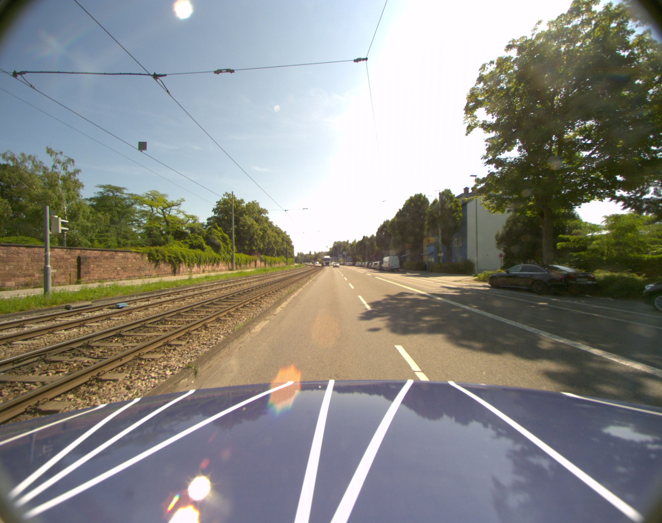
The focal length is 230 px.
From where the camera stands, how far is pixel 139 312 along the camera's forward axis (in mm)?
7534

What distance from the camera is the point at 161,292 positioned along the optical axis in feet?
38.2

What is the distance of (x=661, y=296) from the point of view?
711cm

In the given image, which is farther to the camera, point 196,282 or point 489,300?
point 196,282

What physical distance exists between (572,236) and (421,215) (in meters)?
22.4

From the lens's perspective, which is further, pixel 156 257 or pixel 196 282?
pixel 156 257

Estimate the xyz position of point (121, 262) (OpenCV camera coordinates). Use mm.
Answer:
(-14402, -76, 15887)

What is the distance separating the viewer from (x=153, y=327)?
242 inches

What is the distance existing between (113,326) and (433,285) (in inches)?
619

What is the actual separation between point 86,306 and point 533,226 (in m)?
27.0

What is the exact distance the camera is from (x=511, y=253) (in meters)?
20.7

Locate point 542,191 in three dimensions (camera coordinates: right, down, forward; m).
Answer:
(11.03, -3.78, 12.19)

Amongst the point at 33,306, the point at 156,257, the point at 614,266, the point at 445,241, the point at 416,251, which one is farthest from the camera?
the point at 416,251

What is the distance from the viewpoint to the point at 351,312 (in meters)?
7.40

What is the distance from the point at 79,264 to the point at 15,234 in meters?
25.8

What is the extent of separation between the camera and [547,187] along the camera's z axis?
12.5 meters

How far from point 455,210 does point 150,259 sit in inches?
1297

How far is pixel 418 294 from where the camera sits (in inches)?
438

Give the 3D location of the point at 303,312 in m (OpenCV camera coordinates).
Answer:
(-0.93, 1.59, 7.57)

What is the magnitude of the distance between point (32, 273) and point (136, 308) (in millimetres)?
7573

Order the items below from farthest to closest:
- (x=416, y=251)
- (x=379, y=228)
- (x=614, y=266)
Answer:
(x=379, y=228) > (x=416, y=251) > (x=614, y=266)

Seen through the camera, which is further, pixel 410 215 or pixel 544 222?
pixel 410 215

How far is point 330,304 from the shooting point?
8885 millimetres
